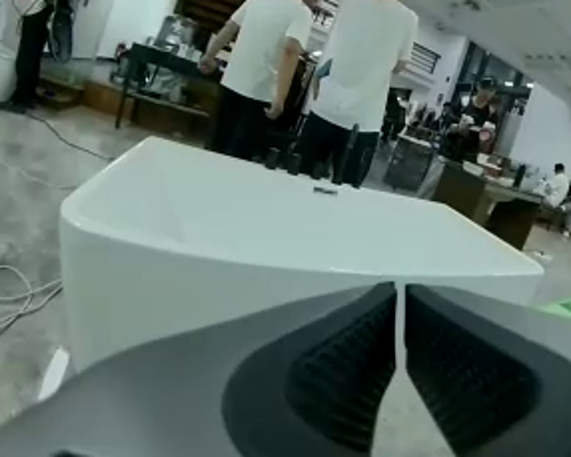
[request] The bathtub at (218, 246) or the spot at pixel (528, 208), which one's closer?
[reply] The bathtub at (218, 246)
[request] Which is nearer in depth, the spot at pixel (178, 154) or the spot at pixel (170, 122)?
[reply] The spot at pixel (178, 154)
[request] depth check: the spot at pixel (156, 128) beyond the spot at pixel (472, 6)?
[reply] Yes
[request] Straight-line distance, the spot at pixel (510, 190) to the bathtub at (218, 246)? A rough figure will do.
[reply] 203 centimetres
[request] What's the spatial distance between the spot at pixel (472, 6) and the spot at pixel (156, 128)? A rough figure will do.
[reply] 407 centimetres
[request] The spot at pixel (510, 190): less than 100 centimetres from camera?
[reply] No
